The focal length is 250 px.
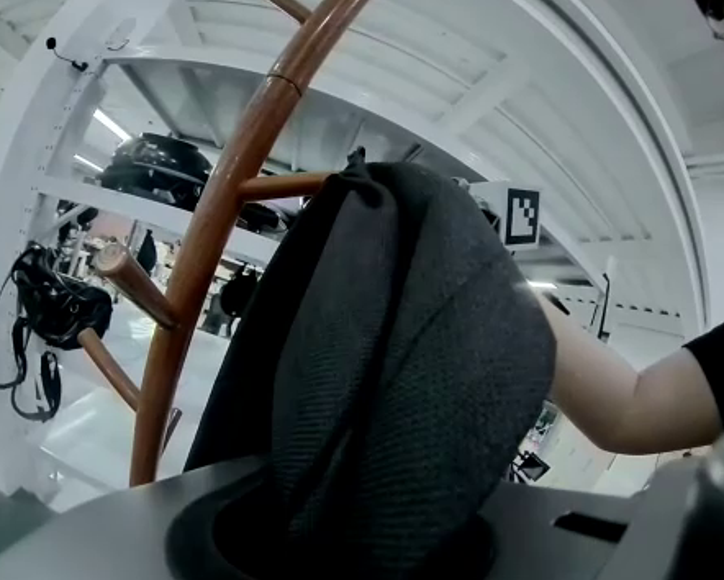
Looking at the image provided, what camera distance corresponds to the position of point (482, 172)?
65.3 centimetres

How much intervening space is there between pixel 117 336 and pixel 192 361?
281 millimetres

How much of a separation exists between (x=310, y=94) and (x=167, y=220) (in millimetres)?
464

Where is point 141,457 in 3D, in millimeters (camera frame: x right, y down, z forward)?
(-210, 161, 148)

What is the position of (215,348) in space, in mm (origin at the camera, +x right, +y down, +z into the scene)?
(-579, 224, 854)

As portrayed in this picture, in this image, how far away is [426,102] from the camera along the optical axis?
1657mm

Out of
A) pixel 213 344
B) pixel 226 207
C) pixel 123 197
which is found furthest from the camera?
pixel 213 344

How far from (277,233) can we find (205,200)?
0.50 meters

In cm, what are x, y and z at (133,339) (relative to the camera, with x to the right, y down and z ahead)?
(-75.7, 14.9, 60.5)

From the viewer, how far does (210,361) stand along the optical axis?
0.74 metres

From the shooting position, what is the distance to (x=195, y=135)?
0.91 metres

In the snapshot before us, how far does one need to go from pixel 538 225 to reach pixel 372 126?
0.56 metres

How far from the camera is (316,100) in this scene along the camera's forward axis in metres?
0.57

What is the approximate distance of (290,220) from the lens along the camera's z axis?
66.9 cm

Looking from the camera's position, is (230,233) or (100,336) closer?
(230,233)

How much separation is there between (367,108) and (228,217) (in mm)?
571

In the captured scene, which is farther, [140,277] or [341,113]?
[341,113]

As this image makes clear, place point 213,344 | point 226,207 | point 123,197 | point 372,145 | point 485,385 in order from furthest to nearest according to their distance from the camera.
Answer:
1. point 213,344
2. point 372,145
3. point 123,197
4. point 226,207
5. point 485,385

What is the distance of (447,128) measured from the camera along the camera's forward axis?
174.6 centimetres

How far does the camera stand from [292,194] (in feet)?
0.54

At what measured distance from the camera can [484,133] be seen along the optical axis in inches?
67.53

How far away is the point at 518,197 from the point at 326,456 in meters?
0.27

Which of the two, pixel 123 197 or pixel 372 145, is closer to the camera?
pixel 123 197
